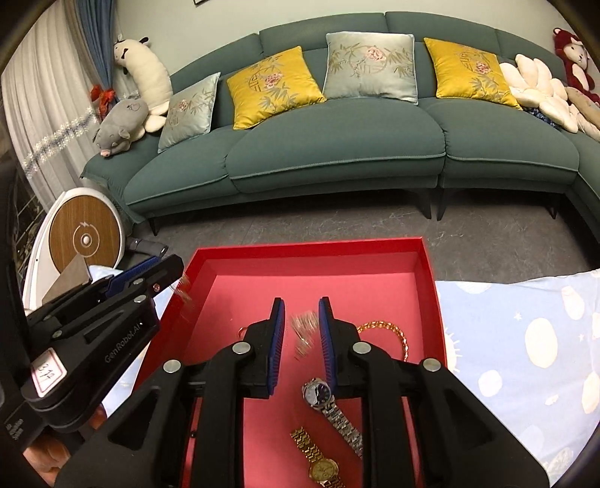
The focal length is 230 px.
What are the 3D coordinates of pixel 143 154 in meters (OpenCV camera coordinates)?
(-0.896, -0.505, 1.024)

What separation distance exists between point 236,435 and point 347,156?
0.65 metres

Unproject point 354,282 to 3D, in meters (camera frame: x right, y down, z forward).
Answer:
(0.054, 0.039, 0.224)

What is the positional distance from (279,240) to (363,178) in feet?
1.34

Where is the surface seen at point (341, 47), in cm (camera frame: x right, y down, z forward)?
(18.4, -87.0, 74.1)

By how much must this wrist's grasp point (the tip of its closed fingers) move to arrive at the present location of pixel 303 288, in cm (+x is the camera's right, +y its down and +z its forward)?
(0.2, 1.0, 10.5)

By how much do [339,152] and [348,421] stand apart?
61.3 cm

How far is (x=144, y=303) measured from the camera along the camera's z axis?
8.7 cm

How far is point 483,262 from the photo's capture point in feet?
1.90

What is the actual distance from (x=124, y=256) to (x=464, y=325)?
5.004ft

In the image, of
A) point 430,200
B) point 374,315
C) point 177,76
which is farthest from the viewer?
point 177,76

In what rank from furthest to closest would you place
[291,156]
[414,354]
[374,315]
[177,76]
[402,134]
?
1. [177,76]
2. [291,156]
3. [402,134]
4. [374,315]
5. [414,354]

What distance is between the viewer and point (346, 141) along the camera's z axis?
0.60m

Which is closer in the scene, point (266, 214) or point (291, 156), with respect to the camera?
point (291, 156)

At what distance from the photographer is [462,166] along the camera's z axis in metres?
0.52

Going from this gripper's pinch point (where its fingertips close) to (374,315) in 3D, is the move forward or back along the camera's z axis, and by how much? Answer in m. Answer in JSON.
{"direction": "forward", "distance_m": 0.063}

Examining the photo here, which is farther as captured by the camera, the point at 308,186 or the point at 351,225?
the point at 351,225

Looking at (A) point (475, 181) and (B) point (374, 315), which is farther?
(A) point (475, 181)

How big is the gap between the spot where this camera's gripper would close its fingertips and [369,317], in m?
0.09

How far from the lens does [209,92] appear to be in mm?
951

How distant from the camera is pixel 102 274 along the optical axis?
1.186 feet

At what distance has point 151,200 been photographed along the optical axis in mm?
861

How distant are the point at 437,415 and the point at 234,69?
4.860 feet

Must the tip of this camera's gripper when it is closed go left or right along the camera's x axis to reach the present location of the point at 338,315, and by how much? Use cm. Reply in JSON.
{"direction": "right", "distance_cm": 3.4}

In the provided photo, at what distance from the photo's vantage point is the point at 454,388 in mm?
47

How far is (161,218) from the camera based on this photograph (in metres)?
1.35

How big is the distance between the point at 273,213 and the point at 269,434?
955 millimetres
